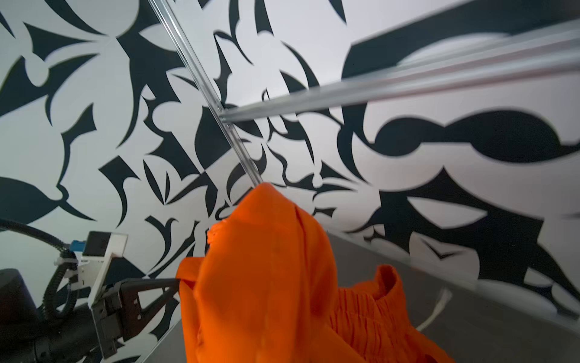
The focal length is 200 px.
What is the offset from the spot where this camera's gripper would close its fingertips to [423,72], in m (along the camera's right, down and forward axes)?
(0.183, -0.181, 0.160)

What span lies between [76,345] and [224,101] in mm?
595

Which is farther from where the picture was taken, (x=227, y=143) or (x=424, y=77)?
(x=227, y=143)

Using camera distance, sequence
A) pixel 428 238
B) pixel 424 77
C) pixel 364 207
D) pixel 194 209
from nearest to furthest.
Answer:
pixel 424 77 → pixel 428 238 → pixel 364 207 → pixel 194 209

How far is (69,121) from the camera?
1.554 ft

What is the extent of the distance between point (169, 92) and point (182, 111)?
0.191 feet

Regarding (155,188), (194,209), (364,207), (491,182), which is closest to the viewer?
(491,182)

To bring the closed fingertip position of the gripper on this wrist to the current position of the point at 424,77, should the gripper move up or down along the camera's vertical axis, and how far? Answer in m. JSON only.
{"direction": "up", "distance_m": 0.176}

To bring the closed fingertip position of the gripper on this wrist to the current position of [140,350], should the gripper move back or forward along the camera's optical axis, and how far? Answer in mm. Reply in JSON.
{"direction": "back", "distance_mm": 25}

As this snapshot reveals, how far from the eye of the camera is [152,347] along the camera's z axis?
8.0 centimetres

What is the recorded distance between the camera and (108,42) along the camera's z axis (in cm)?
49.9

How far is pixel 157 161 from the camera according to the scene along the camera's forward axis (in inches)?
23.78

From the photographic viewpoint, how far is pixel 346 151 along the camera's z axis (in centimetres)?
45.2

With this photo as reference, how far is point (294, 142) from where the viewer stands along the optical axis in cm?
55.0

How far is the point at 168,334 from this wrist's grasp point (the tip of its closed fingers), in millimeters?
724

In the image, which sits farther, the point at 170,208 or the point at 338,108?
the point at 170,208

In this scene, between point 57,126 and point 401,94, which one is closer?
point 401,94

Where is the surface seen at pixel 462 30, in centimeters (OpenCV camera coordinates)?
(20.8, -16.1, 22.8)

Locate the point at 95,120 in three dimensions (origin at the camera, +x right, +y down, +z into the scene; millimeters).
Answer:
(-450, -145, 504)

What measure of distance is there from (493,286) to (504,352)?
104mm

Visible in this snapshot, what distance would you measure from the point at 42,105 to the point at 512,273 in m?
0.979

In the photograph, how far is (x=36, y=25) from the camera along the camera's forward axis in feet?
1.391

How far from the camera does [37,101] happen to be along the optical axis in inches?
17.24

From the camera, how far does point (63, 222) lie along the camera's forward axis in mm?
492

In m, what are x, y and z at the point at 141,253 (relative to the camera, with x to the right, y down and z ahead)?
(-0.411, 0.199, 0.612)

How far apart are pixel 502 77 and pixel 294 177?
0.488 metres

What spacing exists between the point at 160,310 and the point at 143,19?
71.2 centimetres
